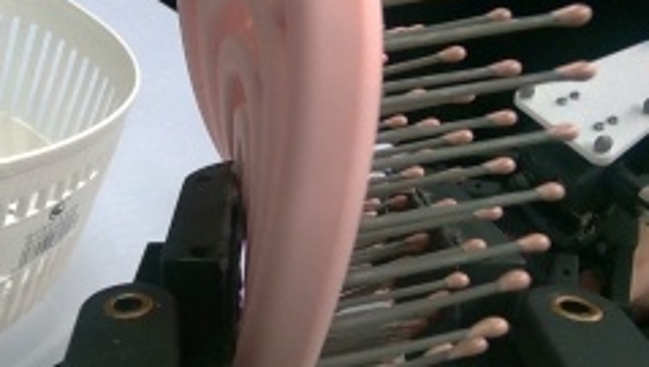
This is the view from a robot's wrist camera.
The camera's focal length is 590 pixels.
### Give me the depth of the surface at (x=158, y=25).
52.6 centimeters

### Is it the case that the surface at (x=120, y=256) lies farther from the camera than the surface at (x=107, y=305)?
yes

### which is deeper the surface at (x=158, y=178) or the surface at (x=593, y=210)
the surface at (x=158, y=178)

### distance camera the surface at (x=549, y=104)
26.7 centimeters

